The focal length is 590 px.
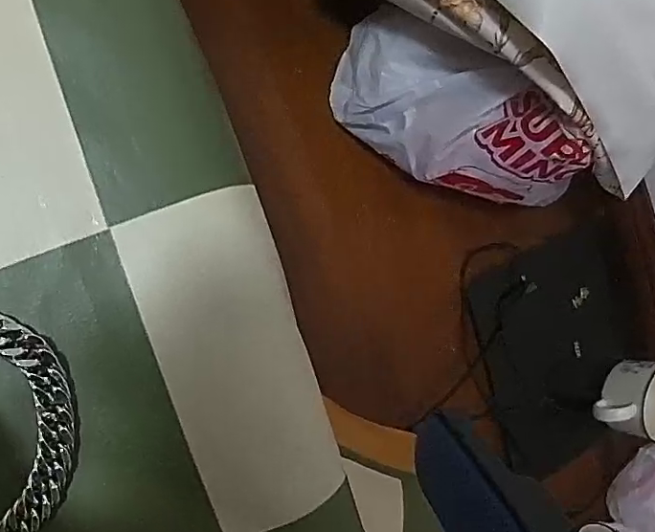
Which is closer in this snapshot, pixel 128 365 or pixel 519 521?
pixel 519 521

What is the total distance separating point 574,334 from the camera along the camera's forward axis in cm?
66.3

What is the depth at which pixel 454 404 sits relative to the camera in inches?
24.86

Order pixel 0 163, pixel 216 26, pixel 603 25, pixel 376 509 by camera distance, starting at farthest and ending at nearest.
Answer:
1. pixel 216 26
2. pixel 603 25
3. pixel 376 509
4. pixel 0 163

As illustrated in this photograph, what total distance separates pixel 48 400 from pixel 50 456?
1.3 centimetres

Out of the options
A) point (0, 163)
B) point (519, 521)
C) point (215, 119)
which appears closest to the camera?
point (519, 521)

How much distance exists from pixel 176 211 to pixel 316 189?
48.1 centimetres

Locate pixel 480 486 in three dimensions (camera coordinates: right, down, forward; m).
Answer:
(0.027, 0.036, 0.093)

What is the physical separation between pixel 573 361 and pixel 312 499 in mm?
607

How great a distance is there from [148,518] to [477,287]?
0.553 meters

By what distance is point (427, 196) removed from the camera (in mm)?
641

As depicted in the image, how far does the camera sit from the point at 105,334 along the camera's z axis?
0.407 feet

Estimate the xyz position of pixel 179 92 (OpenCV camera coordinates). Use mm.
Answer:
(-34, -42, 133)

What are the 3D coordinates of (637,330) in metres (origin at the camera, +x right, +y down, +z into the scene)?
(0.413, 0.084, 0.697)

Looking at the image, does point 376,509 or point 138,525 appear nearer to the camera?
point 138,525

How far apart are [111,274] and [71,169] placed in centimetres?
2.6

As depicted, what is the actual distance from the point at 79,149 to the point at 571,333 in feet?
2.133

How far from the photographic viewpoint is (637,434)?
2.004 feet

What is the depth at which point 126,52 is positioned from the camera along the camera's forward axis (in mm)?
129

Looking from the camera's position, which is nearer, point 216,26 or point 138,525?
point 138,525

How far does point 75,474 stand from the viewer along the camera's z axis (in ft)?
0.393

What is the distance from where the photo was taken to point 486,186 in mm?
550

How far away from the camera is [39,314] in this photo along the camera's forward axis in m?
0.120
